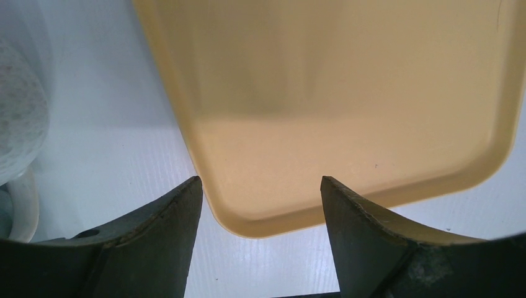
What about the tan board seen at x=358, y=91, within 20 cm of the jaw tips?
Yep
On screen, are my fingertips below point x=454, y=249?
Nope.
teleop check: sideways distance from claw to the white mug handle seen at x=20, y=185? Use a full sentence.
The lateral offset of the white mug handle seen at x=20, y=185 from the gripper fingertips is 14.6 cm left.
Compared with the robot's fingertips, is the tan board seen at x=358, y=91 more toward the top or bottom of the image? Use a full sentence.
The tan board seen at x=358, y=91 is closer to the top edge than the robot's fingertips.
